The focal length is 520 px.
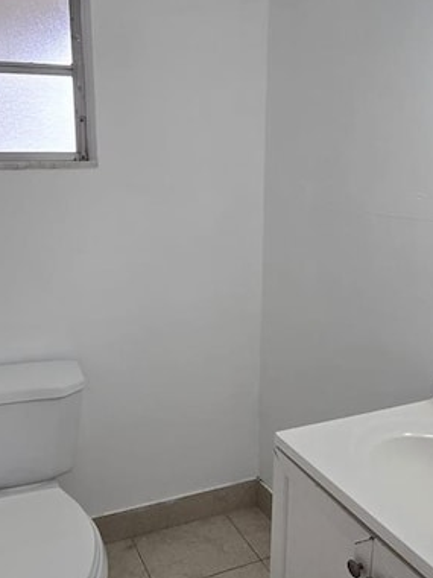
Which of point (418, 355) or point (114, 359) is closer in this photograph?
point (418, 355)

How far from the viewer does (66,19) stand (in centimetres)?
174

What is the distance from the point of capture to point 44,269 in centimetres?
176

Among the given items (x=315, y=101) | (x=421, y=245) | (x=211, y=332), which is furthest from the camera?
(x=211, y=332)

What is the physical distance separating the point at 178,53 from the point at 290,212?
68 cm

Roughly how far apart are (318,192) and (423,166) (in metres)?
0.42

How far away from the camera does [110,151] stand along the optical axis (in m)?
1.77

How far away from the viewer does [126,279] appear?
6.22 feet

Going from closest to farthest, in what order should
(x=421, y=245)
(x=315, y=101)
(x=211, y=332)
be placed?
(x=421, y=245)
(x=315, y=101)
(x=211, y=332)

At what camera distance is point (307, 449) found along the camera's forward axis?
1153mm

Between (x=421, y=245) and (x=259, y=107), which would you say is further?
(x=259, y=107)

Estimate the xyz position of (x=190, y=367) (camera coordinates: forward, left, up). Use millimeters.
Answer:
(2094, 114, -314)

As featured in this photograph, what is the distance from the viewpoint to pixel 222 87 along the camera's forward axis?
1.91 metres

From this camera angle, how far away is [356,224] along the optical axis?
5.43ft

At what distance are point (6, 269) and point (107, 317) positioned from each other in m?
0.40

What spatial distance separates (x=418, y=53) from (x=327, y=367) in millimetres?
982

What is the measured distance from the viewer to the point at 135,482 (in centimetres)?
209

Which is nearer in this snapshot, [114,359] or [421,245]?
[421,245]

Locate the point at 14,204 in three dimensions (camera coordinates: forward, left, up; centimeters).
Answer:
(167, 67, 28)

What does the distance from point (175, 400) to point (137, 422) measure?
0.57ft

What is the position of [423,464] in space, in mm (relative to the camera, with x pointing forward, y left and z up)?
(1236, -458, -396)

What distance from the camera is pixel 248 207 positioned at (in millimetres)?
2059

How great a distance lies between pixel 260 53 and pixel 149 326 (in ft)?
3.58
